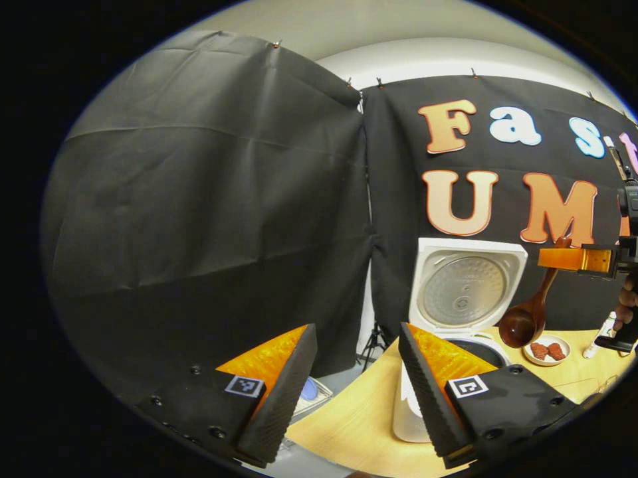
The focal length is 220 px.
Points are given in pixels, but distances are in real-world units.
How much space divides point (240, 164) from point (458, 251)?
57.9cm

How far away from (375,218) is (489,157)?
680 millimetres

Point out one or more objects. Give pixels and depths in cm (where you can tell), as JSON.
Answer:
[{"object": "rice cooker", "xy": [456, 318], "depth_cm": 37.9}, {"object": "spoon", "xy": [526, 315]}, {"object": "table", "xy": [356, 418]}]

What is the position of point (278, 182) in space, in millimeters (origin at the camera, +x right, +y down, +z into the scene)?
(-133, -199, 642)

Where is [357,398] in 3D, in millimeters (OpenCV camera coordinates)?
(68, 431, 367)

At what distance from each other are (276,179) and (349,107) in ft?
2.614

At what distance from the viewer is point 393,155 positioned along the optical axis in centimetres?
98.5

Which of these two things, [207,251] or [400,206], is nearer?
[207,251]

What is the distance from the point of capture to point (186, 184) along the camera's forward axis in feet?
1.349

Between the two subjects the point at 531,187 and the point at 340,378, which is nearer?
the point at 531,187

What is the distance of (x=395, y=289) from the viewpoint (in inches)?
41.90

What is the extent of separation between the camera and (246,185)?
0.548 meters

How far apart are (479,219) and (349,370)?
148.0cm

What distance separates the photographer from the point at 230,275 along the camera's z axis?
20.45 inches

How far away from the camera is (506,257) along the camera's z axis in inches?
11.14

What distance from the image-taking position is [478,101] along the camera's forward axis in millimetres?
578

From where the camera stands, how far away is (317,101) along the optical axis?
2.584 ft

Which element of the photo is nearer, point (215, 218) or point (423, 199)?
point (215, 218)
